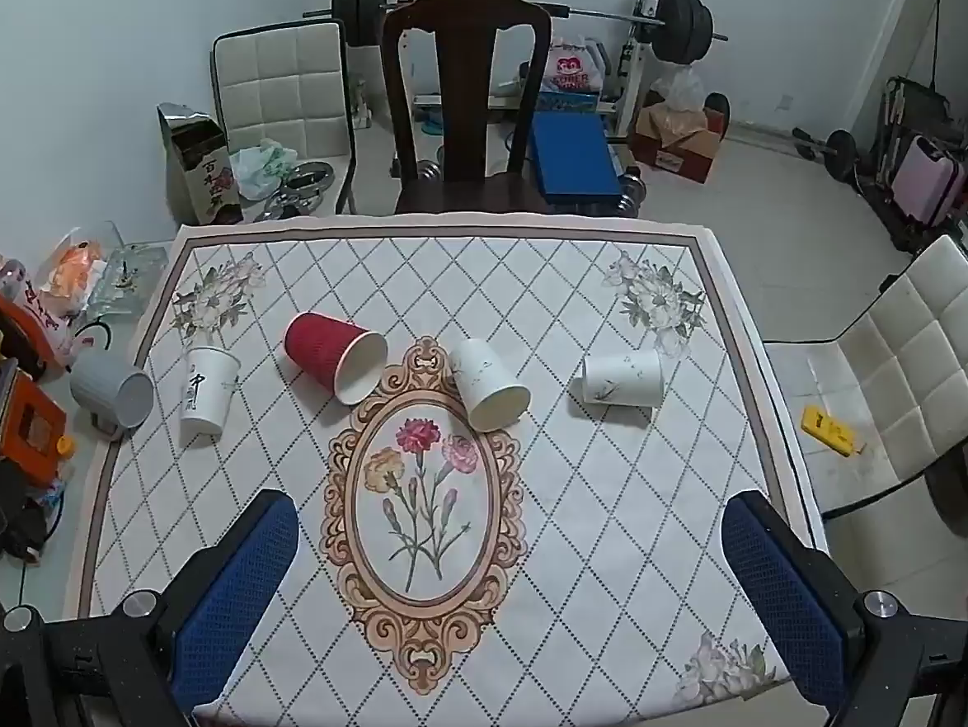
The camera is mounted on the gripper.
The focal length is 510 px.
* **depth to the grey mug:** 0.477 m
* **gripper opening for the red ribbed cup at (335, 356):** 0.080 m
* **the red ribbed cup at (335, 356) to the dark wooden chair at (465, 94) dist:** 0.958 m
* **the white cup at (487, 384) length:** 0.108 m
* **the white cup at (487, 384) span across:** 0.062 m
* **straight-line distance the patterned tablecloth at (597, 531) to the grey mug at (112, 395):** 0.594 m
